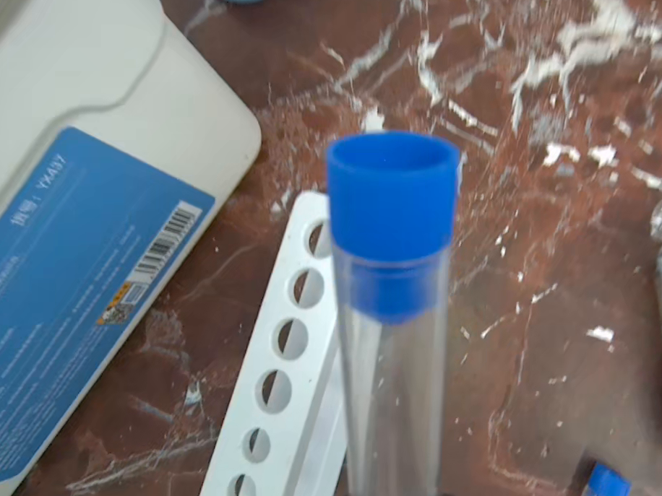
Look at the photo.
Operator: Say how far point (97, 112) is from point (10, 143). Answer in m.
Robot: 0.030
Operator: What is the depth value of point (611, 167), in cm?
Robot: 22.5
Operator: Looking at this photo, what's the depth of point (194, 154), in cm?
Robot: 25.2
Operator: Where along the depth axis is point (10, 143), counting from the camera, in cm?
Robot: 18.0
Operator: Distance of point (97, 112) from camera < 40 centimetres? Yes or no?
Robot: yes
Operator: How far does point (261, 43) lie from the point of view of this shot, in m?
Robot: 0.318
